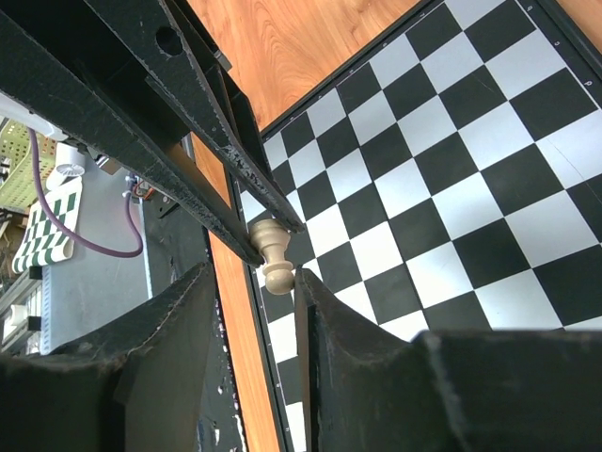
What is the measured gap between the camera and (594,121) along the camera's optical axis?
0.247 metres

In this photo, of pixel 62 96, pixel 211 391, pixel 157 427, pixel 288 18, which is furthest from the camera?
pixel 288 18

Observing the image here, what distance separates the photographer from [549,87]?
0.265 m

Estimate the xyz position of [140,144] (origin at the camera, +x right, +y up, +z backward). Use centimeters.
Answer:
(-5.5, 2.8, -13.4)

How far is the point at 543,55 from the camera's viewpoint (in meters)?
0.271

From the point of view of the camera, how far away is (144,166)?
0.138m

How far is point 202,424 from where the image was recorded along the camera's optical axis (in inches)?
16.88

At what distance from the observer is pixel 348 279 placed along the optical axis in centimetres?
32.8

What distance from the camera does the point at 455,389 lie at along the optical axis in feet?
0.107

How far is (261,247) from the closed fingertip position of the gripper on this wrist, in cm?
1.1

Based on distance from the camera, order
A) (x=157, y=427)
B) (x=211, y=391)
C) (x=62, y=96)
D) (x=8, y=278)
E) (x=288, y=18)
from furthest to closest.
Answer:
(x=8, y=278), (x=288, y=18), (x=211, y=391), (x=62, y=96), (x=157, y=427)

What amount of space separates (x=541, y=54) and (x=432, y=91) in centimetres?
7.1

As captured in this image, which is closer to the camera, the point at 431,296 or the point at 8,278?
the point at 431,296

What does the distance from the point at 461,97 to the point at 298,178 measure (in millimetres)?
152

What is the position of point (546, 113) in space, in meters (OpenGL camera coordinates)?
(0.153, 0.070, -0.263)

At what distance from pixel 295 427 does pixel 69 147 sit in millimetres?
693

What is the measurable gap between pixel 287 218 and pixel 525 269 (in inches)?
6.80

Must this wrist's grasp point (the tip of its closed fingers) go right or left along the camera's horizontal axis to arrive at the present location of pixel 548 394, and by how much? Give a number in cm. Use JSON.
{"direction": "right", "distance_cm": 3.7}

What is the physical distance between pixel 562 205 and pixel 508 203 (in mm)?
28

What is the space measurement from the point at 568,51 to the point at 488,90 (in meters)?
0.047

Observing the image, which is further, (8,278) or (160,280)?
(8,278)

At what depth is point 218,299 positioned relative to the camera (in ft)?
1.488

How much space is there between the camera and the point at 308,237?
0.361 metres

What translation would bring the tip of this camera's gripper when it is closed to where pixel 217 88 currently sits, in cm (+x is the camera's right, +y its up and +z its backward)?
(-1.8, 7.6, -2.3)

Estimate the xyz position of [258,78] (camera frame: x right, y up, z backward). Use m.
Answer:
(-0.053, 0.178, -0.485)

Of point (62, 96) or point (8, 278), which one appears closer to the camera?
point (62, 96)

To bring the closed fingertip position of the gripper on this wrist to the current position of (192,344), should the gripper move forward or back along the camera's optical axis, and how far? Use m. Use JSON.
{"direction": "back", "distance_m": 0.044}
